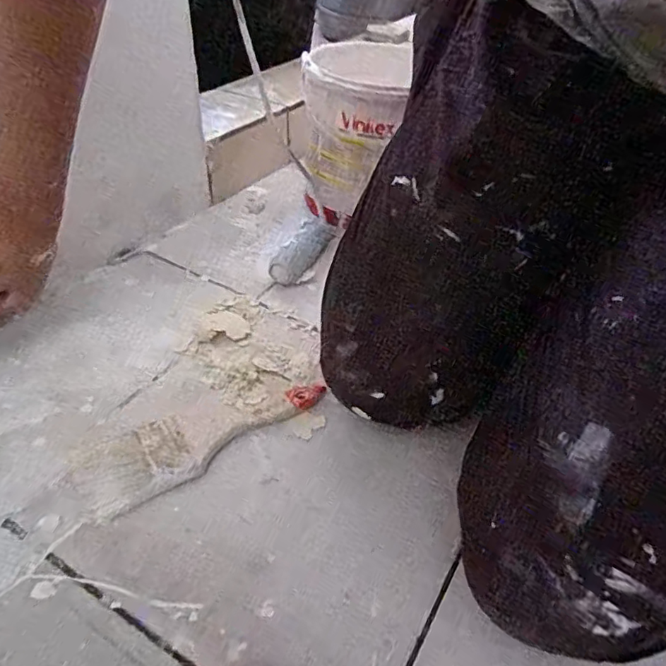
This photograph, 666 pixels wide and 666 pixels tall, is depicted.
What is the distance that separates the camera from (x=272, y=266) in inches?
23.80

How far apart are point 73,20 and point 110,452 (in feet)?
1.03

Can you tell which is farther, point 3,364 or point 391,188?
point 3,364

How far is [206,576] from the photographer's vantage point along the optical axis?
1.181ft

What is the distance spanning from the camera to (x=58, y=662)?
0.32m

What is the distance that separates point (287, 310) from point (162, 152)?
24.7 cm

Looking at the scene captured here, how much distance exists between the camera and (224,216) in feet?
2.35

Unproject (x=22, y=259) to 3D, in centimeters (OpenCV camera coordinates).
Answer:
(-25.5, -6.0, 44.6)

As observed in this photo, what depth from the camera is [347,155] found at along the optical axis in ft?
2.03

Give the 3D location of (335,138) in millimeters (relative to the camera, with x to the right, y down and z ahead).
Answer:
(3, -224, 615)

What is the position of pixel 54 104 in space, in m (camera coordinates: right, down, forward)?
(-0.206, -0.169, 0.402)

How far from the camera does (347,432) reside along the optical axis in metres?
0.45

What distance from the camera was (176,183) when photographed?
666 millimetres

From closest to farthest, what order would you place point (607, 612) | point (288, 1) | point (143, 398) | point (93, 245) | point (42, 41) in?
point (607, 612), point (42, 41), point (143, 398), point (93, 245), point (288, 1)

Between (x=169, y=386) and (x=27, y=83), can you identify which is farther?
(x=169, y=386)

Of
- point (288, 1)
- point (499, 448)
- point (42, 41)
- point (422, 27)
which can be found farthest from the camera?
point (288, 1)

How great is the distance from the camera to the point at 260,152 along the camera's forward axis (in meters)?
0.76

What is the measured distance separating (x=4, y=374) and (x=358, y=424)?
319 millimetres

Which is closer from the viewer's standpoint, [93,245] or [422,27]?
[422,27]

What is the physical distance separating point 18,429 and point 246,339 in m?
0.21

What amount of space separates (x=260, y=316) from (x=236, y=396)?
0.384 ft

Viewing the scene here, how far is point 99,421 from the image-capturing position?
0.45 meters

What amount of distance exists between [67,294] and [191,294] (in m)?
0.13
